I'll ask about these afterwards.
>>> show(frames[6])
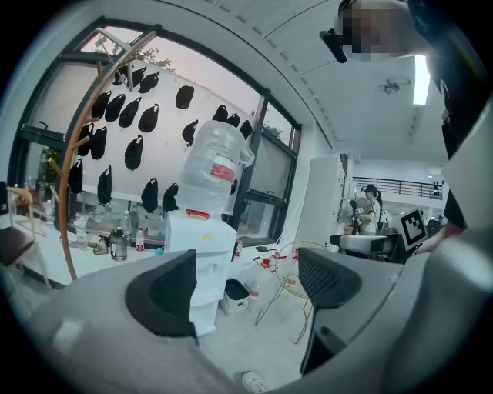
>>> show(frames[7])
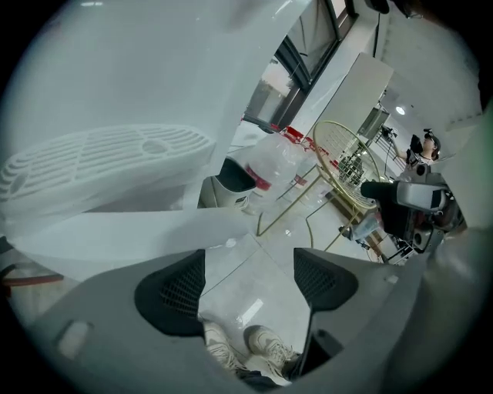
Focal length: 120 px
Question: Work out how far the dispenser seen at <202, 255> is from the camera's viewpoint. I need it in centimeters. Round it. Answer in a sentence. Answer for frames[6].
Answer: The dispenser seen at <202, 255> is at a depth of 47 centimetres.

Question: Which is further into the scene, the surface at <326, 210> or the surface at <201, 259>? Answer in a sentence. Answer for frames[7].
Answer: Looking at the surface at <326, 210> and the surface at <201, 259>, the one further back is the surface at <326, 210>.

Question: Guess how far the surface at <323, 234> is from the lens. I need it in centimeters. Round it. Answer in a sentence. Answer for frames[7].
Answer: The depth at the surface at <323, 234> is 90 centimetres.

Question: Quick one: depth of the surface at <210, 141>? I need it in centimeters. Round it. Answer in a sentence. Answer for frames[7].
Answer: The image puts the surface at <210, 141> at a depth of 11 centimetres.

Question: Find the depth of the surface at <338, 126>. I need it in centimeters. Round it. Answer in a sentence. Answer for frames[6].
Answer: Measured from the camera, the surface at <338, 126> is 194 centimetres away.

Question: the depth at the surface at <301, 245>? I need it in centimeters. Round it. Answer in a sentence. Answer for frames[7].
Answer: Relative to the camera, the surface at <301, 245> sits at a depth of 70 centimetres.

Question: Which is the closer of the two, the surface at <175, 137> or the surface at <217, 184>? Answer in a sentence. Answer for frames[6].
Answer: Of the surface at <175, 137> and the surface at <217, 184>, the one in front from the camera's view is the surface at <217, 184>.

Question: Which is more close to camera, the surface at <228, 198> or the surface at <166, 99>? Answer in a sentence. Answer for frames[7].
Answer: Of the surface at <228, 198> and the surface at <166, 99>, nearest the camera position is the surface at <166, 99>.

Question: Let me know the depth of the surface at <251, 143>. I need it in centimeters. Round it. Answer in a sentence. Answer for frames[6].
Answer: By my estimate, the surface at <251, 143> is 129 centimetres from the camera.

